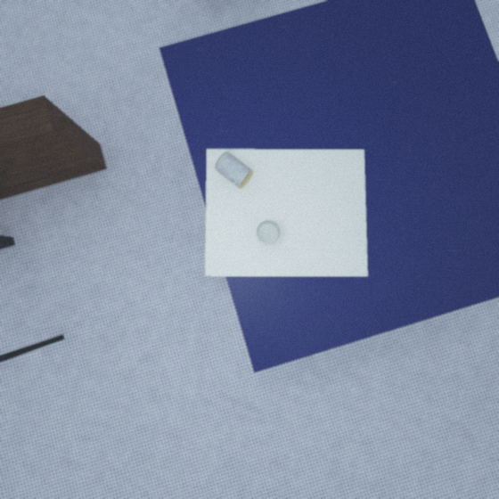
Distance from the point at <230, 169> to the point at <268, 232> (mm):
239 mm
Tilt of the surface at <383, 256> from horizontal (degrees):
0°
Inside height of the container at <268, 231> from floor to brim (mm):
50 mm
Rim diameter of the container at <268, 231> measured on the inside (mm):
78 mm
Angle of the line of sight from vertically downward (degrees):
4°
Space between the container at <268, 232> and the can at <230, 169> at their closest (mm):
132 mm
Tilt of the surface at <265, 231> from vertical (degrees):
89°
